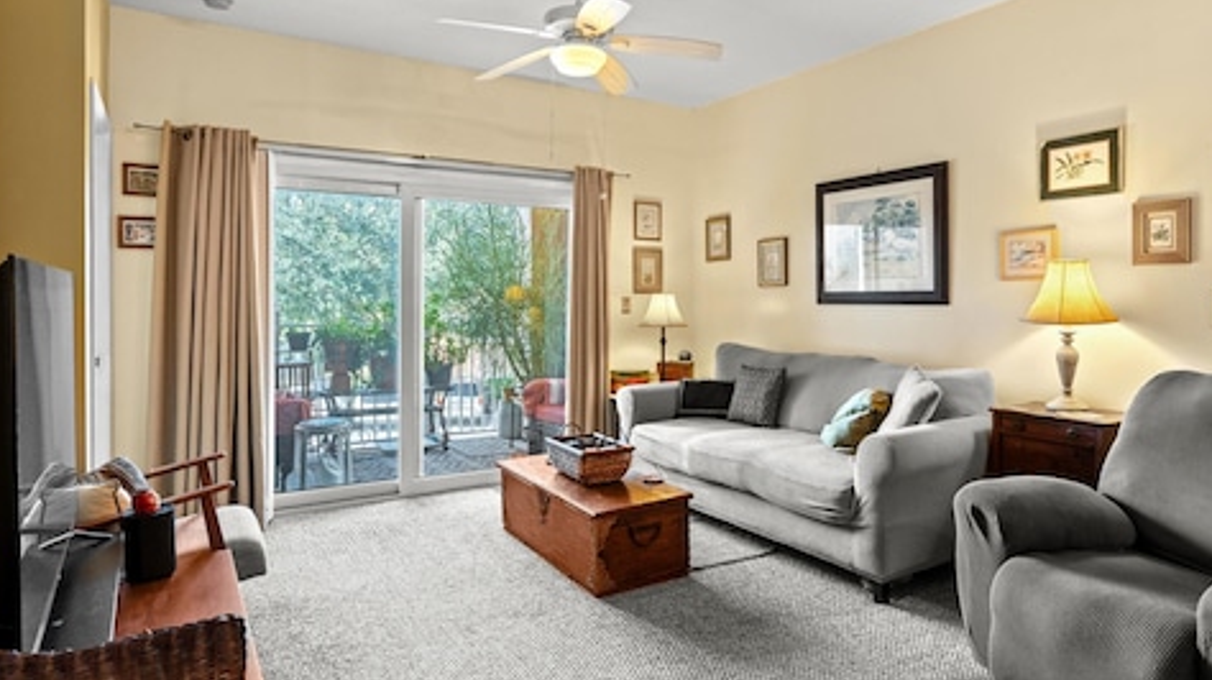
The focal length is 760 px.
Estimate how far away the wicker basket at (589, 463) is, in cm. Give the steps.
Endpoints: (547, 460), (633, 454)
Real size ≈ 38.1 cm
Apparent size = √((633 − 547)² + (460 − 454)²) = 86 px
Depth = focal length × real size ÷ apparent size = 760 × 38.1 ÷ 86 = 336.7 cm
